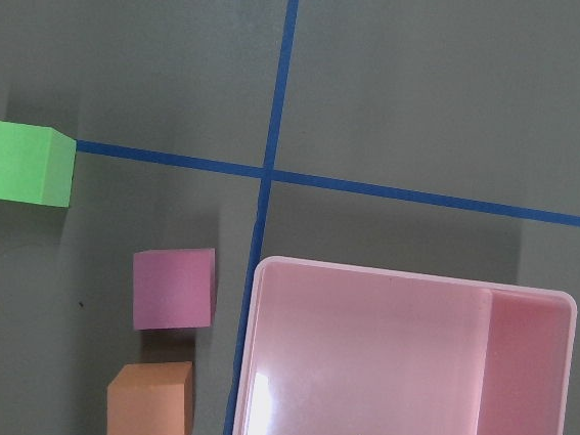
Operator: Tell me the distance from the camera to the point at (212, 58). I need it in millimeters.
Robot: 435 mm
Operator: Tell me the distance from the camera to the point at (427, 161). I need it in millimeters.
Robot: 455 mm
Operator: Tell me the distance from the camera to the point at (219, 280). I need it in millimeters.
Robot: 434 mm
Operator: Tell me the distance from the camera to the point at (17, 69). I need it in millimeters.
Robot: 418 mm
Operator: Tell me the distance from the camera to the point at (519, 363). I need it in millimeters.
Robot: 409 mm
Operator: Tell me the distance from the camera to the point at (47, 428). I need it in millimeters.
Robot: 419 mm
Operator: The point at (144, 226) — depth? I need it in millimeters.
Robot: 428 mm
